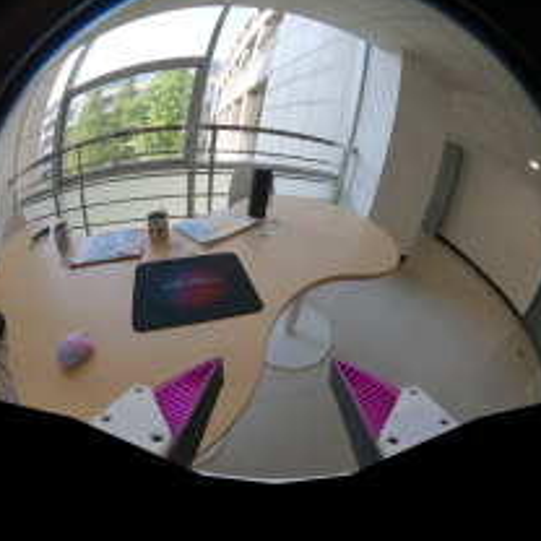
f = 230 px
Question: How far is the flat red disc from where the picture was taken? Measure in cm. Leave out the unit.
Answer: not in view

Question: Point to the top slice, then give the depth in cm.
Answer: no top slice visible

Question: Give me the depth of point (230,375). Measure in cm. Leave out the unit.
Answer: 35.9

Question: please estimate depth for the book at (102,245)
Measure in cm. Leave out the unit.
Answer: 61.5

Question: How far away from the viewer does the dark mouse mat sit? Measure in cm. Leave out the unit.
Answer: 51.6

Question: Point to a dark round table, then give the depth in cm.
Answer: not in frame

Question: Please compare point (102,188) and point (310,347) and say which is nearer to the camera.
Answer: point (310,347)

